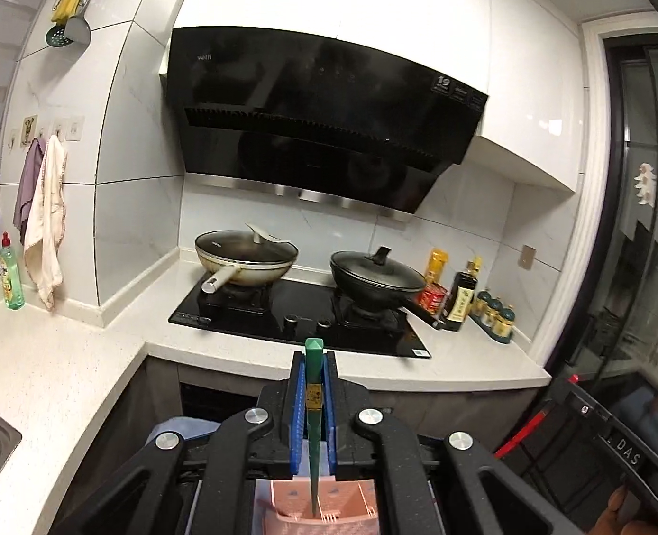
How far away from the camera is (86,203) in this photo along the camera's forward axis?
47.4 cm

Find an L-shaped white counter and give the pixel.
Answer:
[52,355]

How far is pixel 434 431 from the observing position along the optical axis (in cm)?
80.7

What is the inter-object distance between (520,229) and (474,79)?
0.76 meters

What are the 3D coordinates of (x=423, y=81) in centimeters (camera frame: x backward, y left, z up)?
(-63.0, -25.5, 49.4)

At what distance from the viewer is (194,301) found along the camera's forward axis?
80.3 centimetres

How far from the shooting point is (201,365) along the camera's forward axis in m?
0.61

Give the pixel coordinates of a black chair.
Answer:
(607,464)

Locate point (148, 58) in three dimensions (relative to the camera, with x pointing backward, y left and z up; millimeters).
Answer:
(-490, 447, 545)

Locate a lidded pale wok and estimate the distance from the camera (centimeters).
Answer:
(244, 260), 76.1 centimeters

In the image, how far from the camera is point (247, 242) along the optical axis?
840 millimetres

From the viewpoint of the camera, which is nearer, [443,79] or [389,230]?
[443,79]

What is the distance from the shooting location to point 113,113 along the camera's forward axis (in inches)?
17.76

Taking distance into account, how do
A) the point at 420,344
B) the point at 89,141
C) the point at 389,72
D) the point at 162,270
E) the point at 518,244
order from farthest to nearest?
the point at 518,244
the point at 162,270
the point at 420,344
the point at 389,72
the point at 89,141

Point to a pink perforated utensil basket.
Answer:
(323, 528)

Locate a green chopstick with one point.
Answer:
(314, 426)

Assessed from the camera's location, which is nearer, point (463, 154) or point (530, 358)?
point (463, 154)

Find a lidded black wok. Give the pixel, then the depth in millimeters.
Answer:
(375,274), 840 millimeters

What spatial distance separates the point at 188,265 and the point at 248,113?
2.073ft

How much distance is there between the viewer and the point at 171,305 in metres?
0.76

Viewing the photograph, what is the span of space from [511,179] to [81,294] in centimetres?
170.3

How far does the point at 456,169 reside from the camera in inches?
44.53

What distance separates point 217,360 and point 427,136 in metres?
0.81
